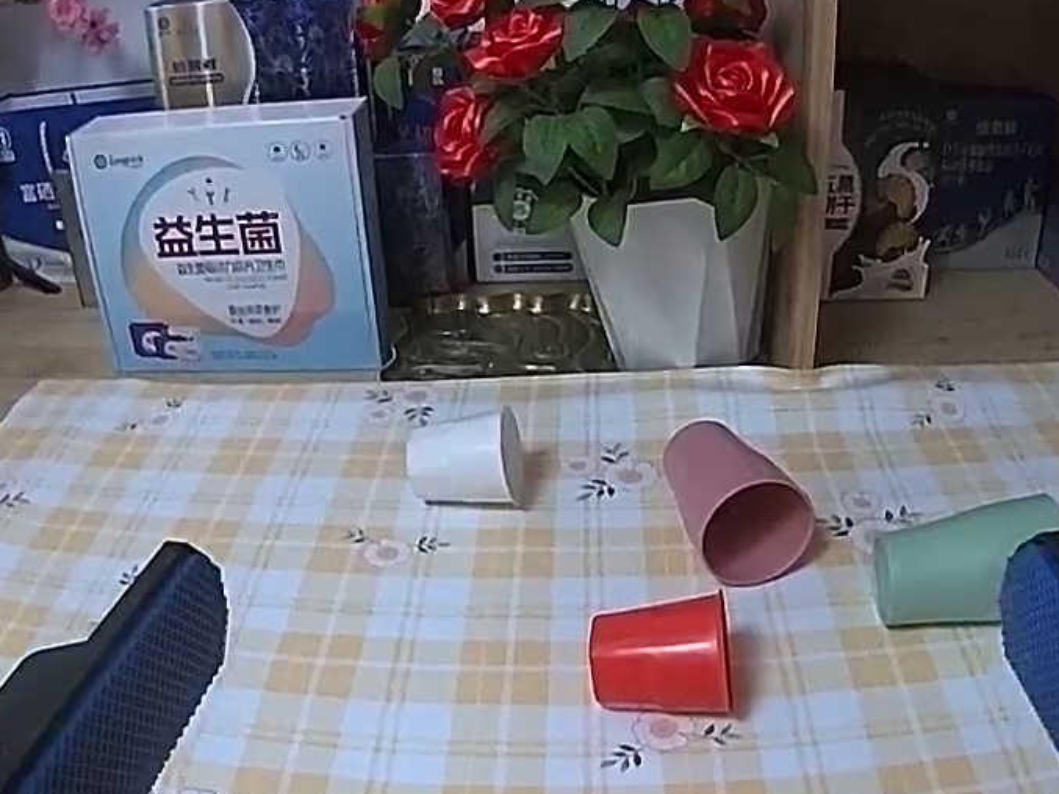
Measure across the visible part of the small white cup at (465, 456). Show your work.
True span ~ 7.6 cm
Edge pixels: (407, 456), (521, 456)
Apparent span = 521 - 407 = 114 px
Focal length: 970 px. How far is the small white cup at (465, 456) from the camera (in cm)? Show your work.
Distance from the camera = focal length * true span / apparent span = 970 * 7.6 / 114 = 64.7 cm
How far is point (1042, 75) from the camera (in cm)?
102.4
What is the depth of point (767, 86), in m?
0.617
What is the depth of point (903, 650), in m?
0.492
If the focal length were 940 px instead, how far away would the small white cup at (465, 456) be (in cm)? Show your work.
Distance from the camera = focal length * true span / apparent span = 940 * 7.6 / 114 = 62.7 cm
